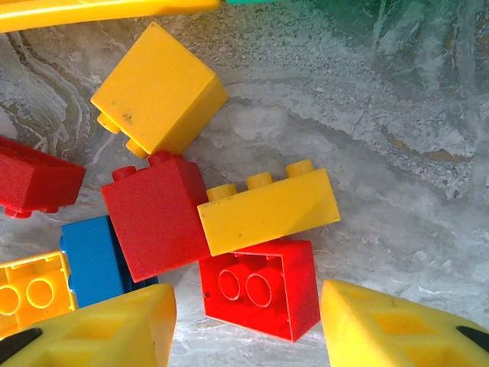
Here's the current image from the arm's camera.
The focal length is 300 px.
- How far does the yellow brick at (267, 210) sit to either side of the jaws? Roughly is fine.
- Right 7 millimetres
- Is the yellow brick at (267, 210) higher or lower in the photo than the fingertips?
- Higher
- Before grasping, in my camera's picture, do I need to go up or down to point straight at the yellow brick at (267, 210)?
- Up
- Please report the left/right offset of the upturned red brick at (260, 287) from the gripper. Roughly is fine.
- Right 5 millimetres
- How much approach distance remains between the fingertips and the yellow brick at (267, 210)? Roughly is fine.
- ~26 millimetres
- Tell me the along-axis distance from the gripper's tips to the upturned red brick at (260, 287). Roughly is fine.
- ~17 millimetres
